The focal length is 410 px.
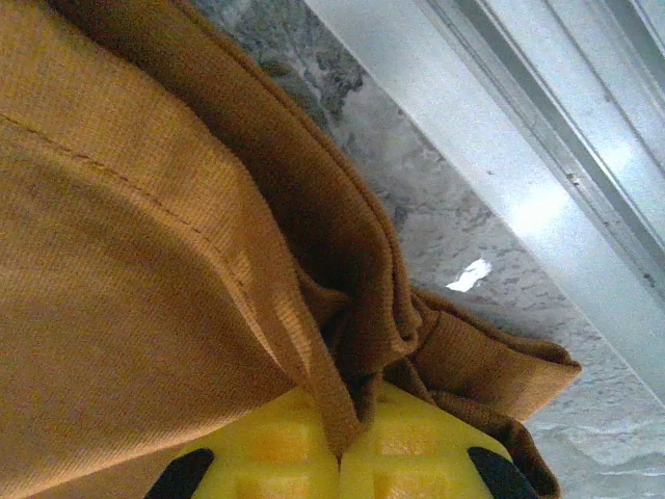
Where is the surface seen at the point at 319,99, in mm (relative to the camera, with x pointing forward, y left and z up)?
(71, 3, 27)

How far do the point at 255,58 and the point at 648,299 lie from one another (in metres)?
0.10

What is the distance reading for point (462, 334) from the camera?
0.283 feet

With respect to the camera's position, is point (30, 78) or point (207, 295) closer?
point (30, 78)

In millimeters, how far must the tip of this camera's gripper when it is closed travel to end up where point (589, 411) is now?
66

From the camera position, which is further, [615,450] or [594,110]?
[615,450]

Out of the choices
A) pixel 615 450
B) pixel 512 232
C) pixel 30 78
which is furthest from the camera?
pixel 615 450

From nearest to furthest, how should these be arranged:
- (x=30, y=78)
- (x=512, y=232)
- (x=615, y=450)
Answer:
(x=30, y=78), (x=512, y=232), (x=615, y=450)

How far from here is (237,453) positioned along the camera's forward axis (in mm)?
63

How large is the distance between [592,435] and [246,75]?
121mm

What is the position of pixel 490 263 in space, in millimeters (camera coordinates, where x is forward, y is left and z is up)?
(85, -33, -3)

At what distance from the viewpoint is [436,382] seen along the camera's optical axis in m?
0.09

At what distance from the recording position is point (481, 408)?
0.09m

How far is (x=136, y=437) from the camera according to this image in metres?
0.09

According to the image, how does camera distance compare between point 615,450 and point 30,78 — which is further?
point 615,450

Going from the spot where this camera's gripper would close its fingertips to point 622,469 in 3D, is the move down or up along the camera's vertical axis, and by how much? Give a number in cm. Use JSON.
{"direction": "down", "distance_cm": 2.6}

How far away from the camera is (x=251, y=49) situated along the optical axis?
6.8 cm

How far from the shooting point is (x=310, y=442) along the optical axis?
6.7 cm

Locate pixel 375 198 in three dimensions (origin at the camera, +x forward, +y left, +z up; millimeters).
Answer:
(73, -8, 9)

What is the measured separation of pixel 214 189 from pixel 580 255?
7.6 centimetres

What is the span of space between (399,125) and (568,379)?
0.07 metres

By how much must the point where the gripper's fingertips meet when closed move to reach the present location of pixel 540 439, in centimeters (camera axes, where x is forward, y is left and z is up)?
(1.4, -5.4, -1.5)

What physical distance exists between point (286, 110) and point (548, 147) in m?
0.05

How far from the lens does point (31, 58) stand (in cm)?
6.1

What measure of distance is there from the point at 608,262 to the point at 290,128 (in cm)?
7.3

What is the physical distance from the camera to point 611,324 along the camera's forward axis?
3.67 inches

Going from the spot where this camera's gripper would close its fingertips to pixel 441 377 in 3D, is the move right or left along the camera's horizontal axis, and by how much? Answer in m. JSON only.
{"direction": "right", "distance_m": 0.023}
